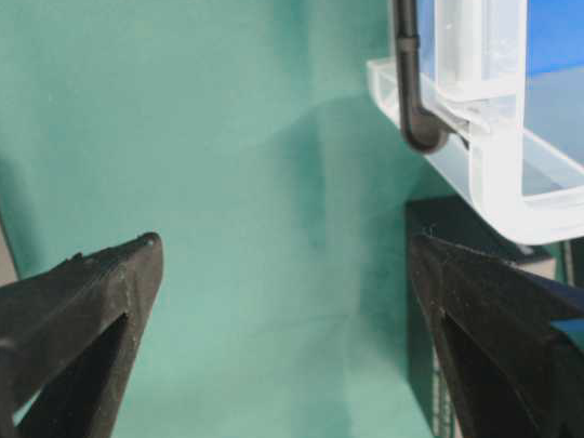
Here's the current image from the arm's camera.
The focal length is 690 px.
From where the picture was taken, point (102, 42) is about 35.8cm away.
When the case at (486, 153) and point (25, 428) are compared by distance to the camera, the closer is point (25, 428).
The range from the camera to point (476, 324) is 12.1cm.
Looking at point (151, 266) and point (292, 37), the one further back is point (292, 37).
